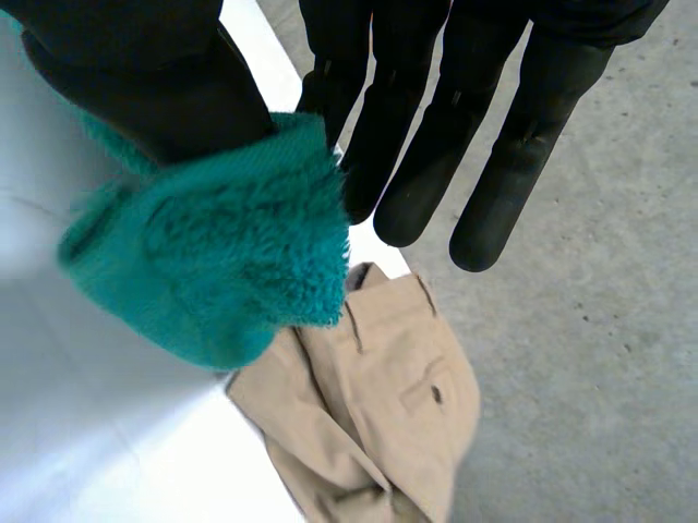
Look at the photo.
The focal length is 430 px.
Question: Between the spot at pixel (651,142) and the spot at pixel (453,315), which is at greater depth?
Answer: The spot at pixel (453,315).

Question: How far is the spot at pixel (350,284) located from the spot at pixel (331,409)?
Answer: 0.159 meters.

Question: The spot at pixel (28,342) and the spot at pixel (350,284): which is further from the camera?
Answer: The spot at pixel (350,284).

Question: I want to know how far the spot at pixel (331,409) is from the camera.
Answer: 0.335 meters.

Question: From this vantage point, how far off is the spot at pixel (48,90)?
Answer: 0.287 meters.

